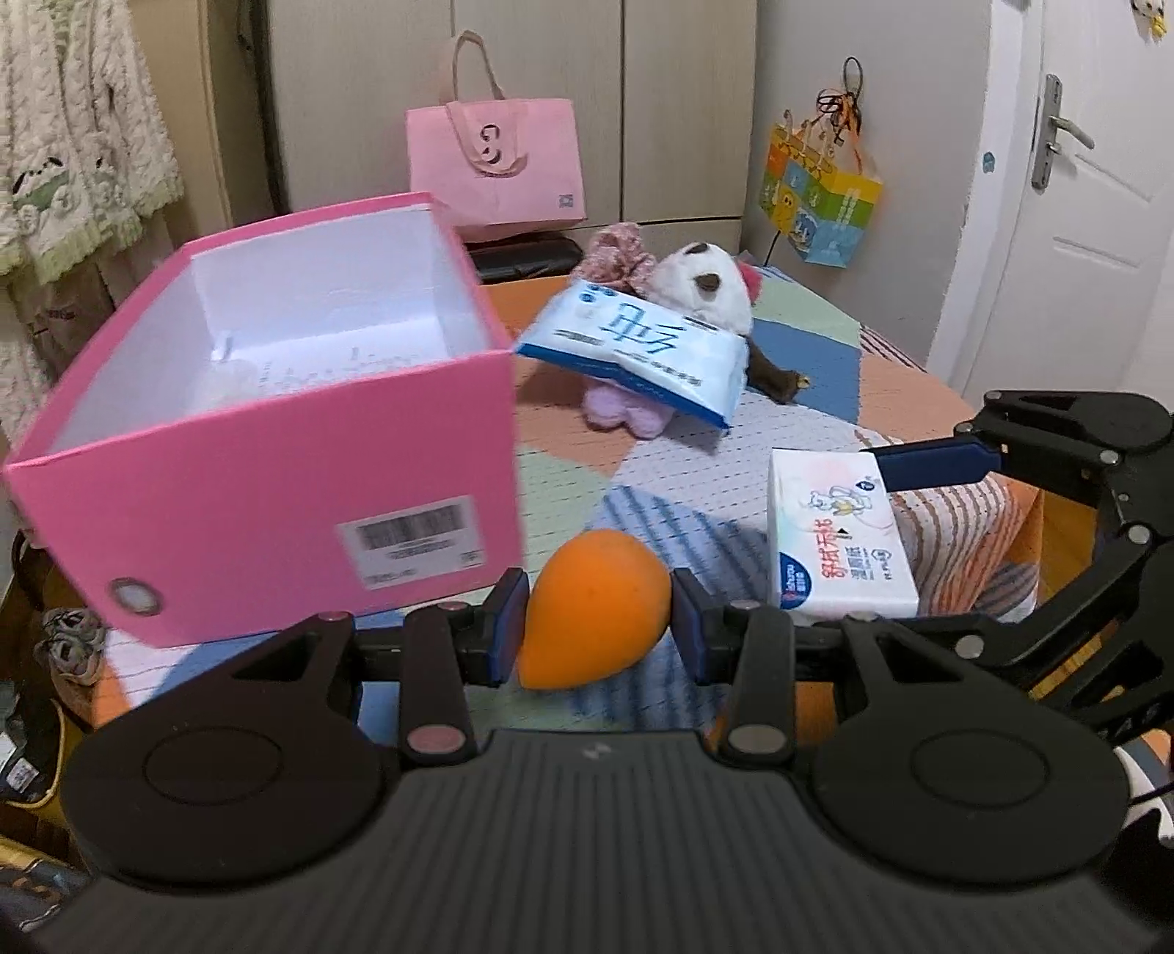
Seen from the wrist camera, is moving the pink box @ (283, 435) toward the blue tissue pack a move to the right or to the left? Right.
versus the blue tissue pack, is the pink box @ (283, 435) farther or closer in camera depth? Closer.
